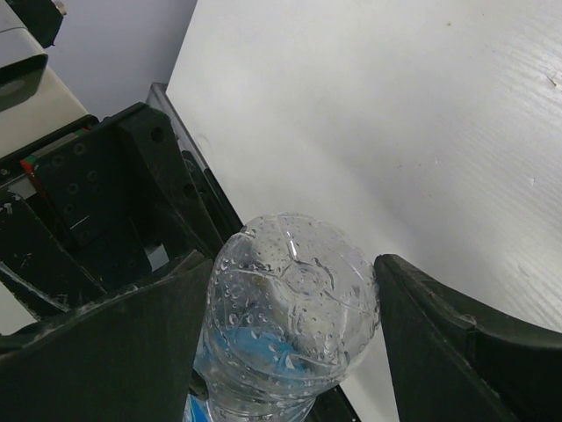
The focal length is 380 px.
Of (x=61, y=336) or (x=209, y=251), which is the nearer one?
(x=61, y=336)

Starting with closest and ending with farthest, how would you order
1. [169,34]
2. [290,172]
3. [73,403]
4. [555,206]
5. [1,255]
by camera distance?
1. [73,403]
2. [1,255]
3. [555,206]
4. [290,172]
5. [169,34]

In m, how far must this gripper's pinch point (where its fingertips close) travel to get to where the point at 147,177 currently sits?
0.085

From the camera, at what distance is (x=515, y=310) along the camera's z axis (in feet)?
0.801

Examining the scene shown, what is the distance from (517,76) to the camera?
0.801 feet

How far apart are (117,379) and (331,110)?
0.336 meters

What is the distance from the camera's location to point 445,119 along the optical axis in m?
0.282

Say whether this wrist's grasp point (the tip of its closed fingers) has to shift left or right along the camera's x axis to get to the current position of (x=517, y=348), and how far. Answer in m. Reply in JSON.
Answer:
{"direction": "right", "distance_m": 0.029}

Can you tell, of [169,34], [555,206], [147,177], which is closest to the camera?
[147,177]

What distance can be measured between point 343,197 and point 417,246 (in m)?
0.088

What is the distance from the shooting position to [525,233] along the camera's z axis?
9.45 inches

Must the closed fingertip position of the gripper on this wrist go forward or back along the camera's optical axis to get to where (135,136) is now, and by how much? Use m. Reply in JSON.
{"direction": "forward", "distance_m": 0.024}

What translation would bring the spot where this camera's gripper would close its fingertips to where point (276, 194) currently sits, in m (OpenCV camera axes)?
(-0.010, -0.036, 0.287)

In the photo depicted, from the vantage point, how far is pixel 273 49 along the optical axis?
442mm

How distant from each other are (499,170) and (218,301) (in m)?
0.216

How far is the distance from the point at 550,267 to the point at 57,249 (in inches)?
10.63

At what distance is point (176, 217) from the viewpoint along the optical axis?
19.0 cm

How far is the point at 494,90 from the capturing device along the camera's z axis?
25.5 cm

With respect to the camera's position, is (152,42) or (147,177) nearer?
(147,177)

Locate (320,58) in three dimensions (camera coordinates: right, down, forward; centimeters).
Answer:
(4.0, -15.6, 38.4)

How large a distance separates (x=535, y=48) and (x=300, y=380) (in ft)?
0.822

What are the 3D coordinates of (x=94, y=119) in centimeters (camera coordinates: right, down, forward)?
(-8.7, -4.3, 18.1)

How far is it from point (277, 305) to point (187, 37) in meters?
0.585

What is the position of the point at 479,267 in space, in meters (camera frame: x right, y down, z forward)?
(0.141, 0.040, 0.263)

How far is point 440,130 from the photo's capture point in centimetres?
28.6

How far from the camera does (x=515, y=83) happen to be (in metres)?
0.245

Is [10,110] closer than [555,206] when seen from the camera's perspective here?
Yes
